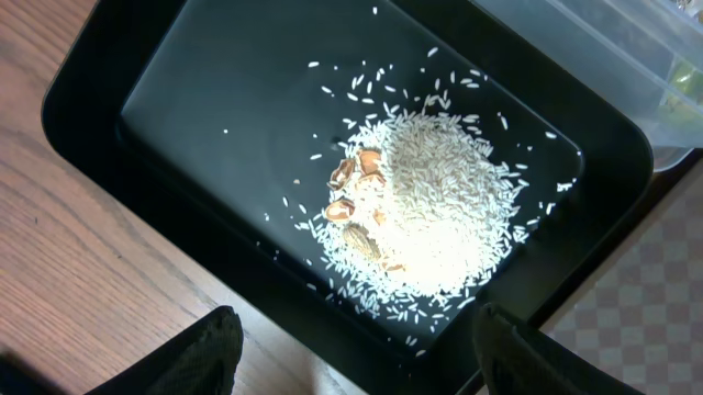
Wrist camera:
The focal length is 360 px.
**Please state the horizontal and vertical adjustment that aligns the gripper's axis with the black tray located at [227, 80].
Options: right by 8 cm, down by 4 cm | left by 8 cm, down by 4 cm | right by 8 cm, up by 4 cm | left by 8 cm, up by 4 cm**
left by 8 cm, up by 4 cm

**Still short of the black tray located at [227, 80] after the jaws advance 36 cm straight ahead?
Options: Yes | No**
No

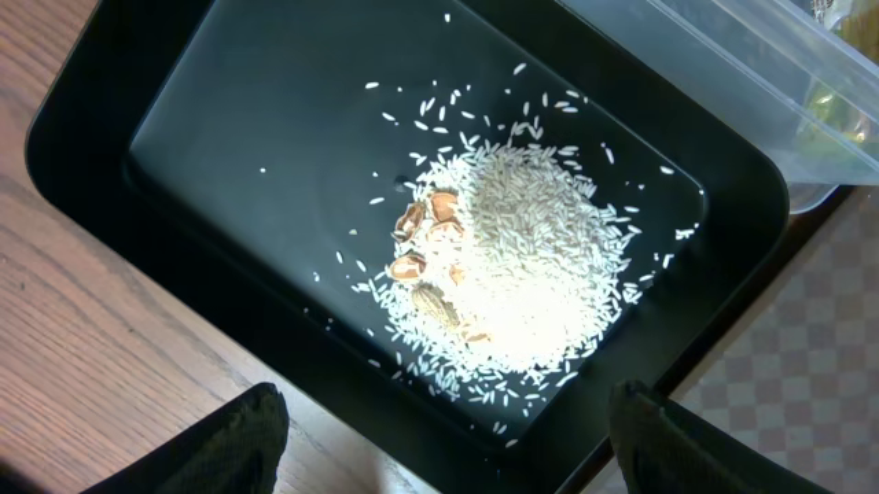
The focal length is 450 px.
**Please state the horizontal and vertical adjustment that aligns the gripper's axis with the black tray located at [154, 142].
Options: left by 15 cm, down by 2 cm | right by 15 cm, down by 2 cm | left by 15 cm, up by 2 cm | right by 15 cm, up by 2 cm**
left by 15 cm, up by 2 cm

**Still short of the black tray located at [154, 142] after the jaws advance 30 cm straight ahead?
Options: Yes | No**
No

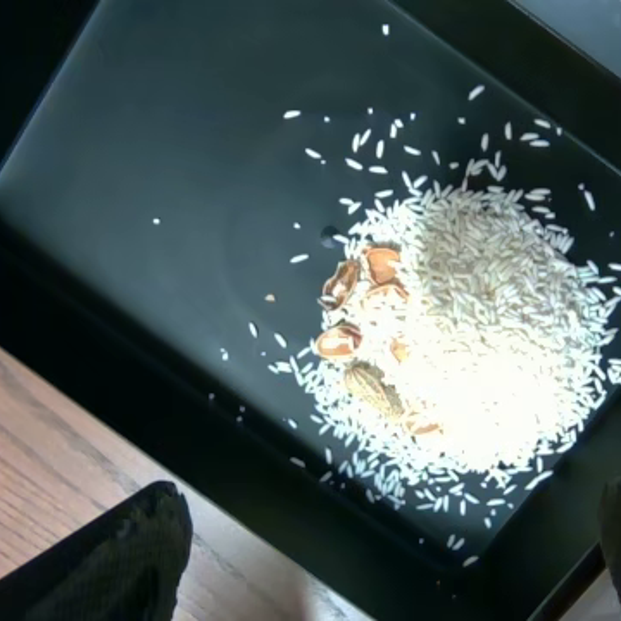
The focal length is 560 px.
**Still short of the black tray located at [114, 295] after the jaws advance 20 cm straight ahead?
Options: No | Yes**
No

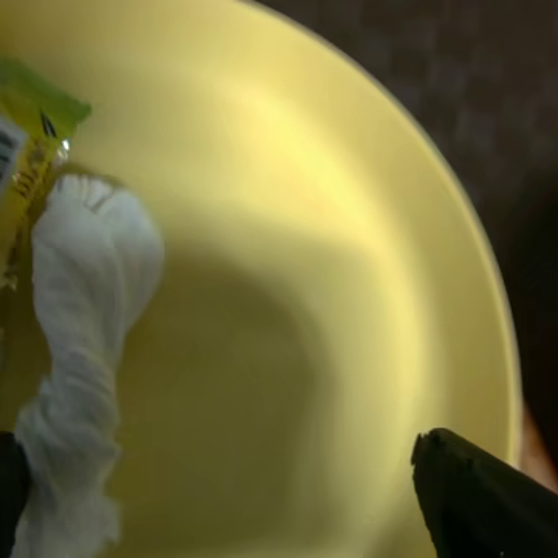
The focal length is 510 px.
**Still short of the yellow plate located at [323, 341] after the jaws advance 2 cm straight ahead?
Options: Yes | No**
Yes

